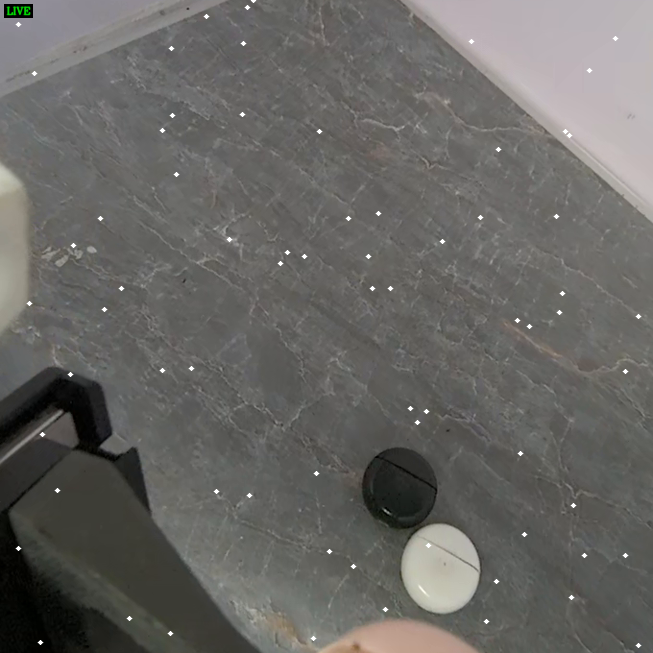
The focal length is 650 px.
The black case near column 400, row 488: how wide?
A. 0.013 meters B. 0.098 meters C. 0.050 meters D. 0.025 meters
C

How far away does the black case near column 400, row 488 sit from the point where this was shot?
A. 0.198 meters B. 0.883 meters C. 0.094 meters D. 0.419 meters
D

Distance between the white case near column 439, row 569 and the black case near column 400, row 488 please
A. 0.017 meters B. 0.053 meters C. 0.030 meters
B

